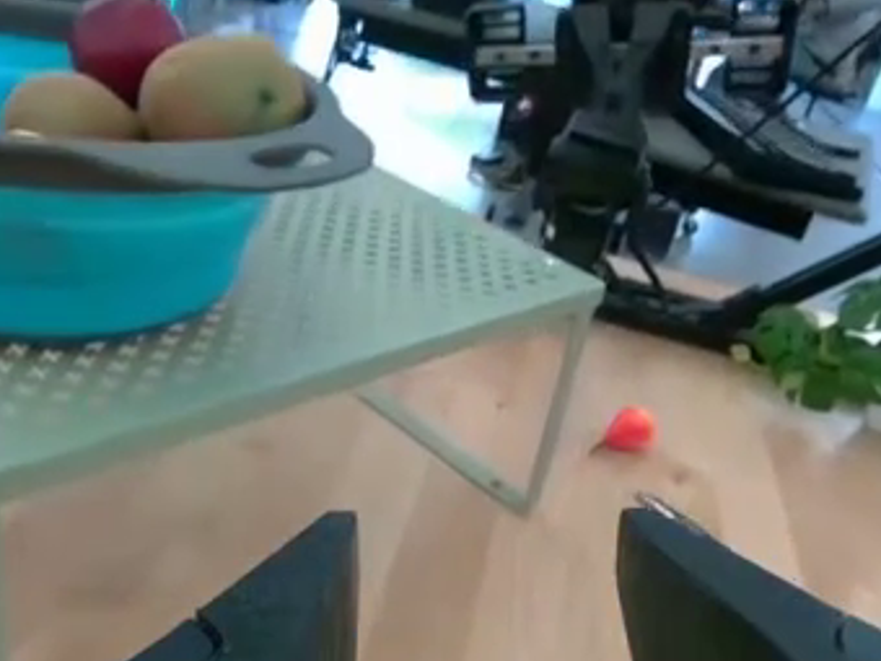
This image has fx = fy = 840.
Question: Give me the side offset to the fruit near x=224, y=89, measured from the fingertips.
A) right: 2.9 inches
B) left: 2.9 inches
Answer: B)

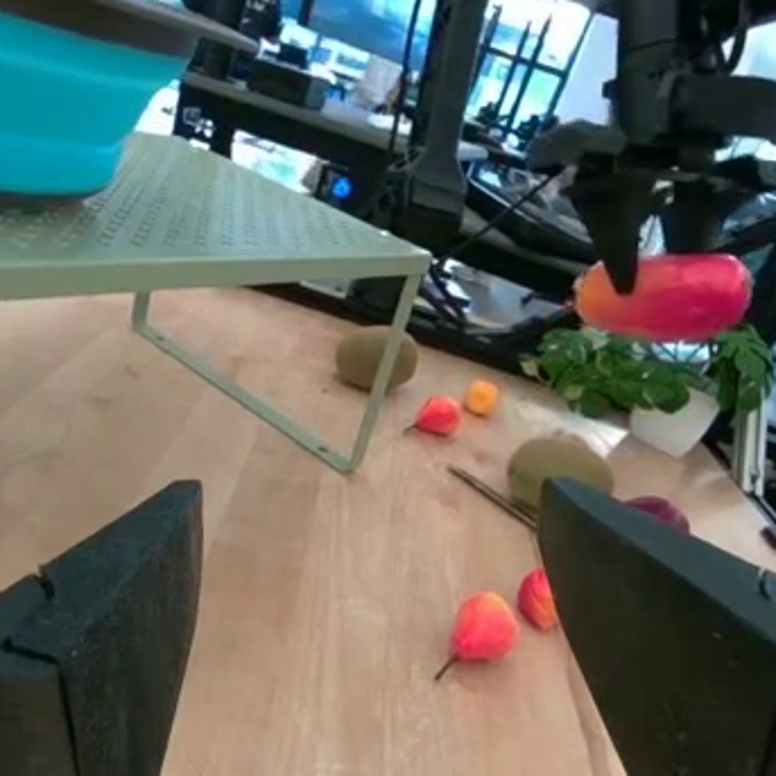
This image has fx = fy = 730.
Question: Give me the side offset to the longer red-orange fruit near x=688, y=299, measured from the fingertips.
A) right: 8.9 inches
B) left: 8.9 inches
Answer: A)

